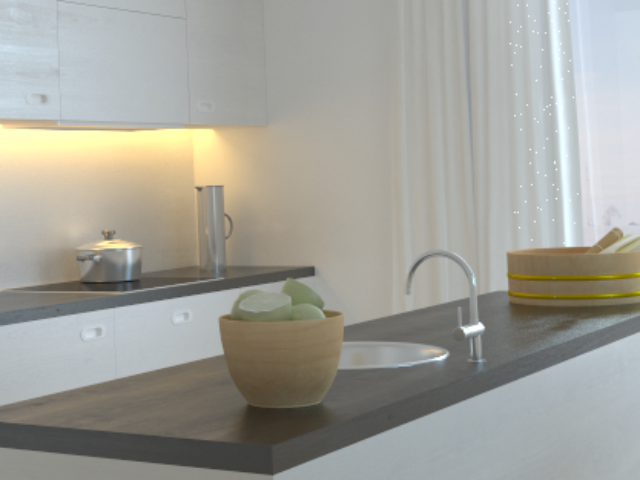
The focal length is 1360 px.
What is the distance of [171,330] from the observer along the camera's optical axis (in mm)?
4828

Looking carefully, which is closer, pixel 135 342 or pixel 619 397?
pixel 619 397

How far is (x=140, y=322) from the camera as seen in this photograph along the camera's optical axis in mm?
4666

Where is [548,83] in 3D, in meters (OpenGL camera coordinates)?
(0.85, 0.59, -5.18)

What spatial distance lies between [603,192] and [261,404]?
3297 mm

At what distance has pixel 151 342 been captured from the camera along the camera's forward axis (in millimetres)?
4721

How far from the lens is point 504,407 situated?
2.65 metres

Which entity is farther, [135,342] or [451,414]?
[135,342]

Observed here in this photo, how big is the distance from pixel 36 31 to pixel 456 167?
69.7 inches

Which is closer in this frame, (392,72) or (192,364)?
(192,364)

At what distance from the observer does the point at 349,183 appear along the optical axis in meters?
5.66

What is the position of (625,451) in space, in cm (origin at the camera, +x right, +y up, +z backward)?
(70, -49, -332)

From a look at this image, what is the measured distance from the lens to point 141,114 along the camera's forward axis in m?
5.02

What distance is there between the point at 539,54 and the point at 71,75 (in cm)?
178

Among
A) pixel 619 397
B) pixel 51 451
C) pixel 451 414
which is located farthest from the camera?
pixel 619 397

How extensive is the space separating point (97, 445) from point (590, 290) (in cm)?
199

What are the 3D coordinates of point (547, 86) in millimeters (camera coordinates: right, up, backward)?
(850, 581, -5196)

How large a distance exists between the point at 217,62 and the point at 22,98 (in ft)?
4.04

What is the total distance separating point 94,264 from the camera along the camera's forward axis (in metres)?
5.09

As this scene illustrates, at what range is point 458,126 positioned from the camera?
210 inches

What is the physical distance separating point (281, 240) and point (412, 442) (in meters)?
3.57

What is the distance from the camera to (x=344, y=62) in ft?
18.5

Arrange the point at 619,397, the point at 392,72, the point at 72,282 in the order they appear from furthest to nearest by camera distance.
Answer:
the point at 392,72 → the point at 72,282 → the point at 619,397
